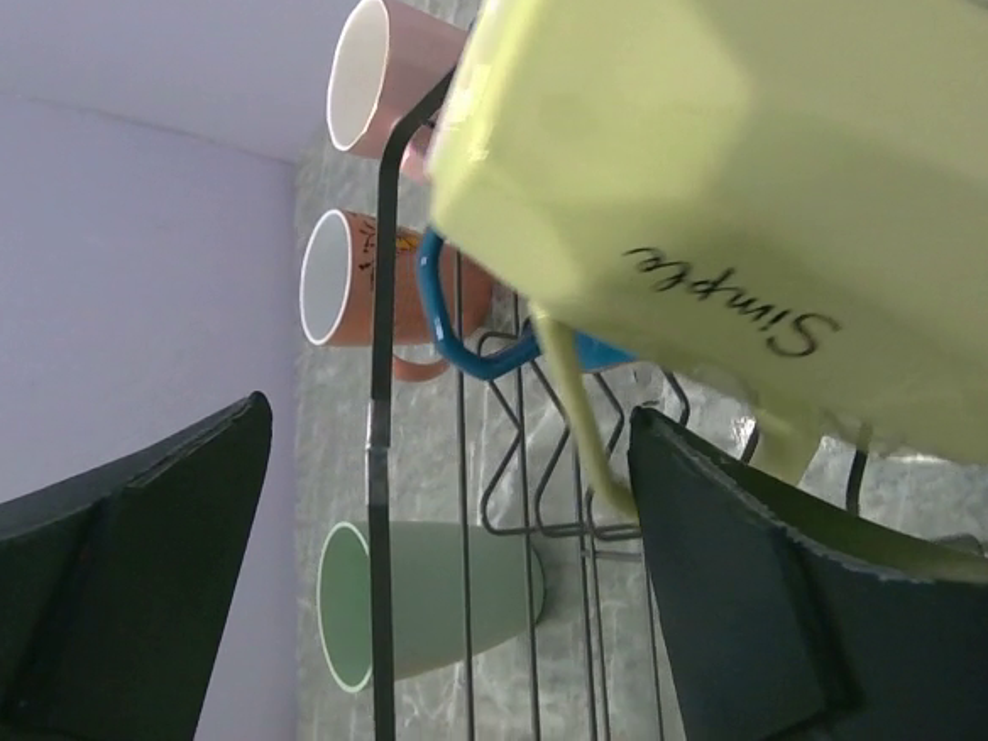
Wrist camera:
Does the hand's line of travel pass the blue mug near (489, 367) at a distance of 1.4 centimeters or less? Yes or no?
no
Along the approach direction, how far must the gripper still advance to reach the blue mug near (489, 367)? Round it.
4 centimeters
